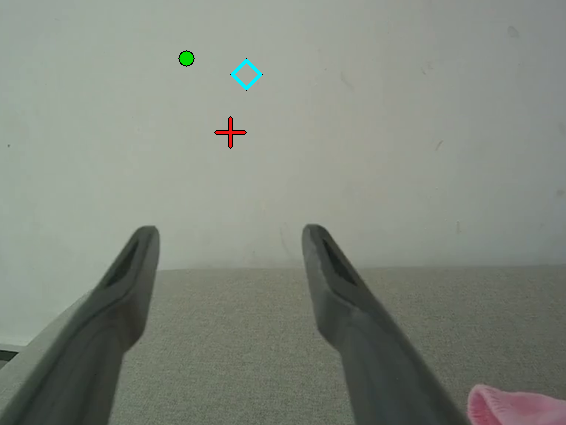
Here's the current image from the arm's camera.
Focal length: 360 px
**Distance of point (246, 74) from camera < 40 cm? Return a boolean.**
false

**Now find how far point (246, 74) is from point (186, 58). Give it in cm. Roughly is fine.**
9

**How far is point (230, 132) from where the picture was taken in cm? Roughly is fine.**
53

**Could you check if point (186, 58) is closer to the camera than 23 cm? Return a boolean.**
false

